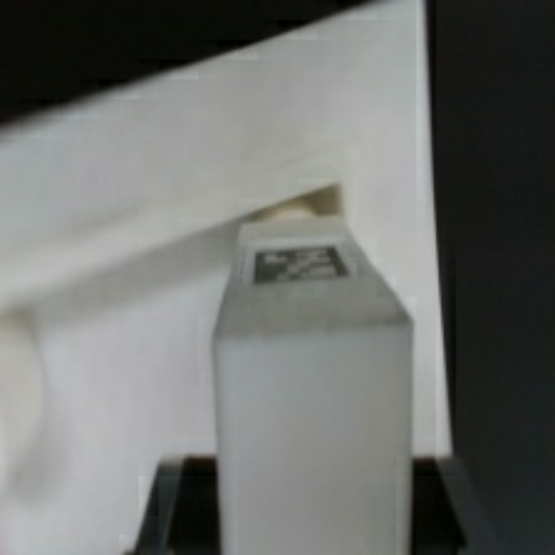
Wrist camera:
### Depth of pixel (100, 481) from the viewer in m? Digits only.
0.159

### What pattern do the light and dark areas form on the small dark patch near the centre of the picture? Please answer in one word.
Pixelated

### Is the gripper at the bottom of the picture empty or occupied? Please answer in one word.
Occupied

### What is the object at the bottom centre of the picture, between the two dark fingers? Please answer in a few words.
A white, rectangular block-like piece

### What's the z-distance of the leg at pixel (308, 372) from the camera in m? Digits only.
0.057

